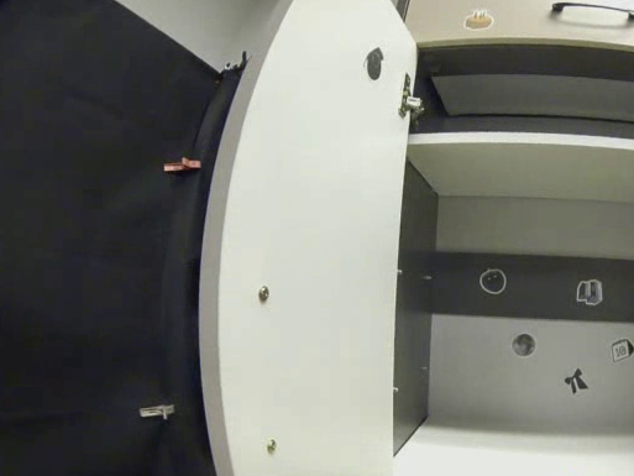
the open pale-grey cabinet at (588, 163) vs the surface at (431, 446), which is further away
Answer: surface at (431, 446)
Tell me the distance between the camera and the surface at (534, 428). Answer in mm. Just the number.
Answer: 490
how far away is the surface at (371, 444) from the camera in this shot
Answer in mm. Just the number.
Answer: 330
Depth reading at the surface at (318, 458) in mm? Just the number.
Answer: 248
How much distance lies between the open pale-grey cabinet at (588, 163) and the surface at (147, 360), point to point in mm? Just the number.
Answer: 1052
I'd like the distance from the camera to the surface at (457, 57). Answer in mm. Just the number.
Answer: 462
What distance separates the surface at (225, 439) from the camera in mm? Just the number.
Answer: 179
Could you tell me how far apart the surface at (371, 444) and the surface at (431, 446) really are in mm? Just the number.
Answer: 199
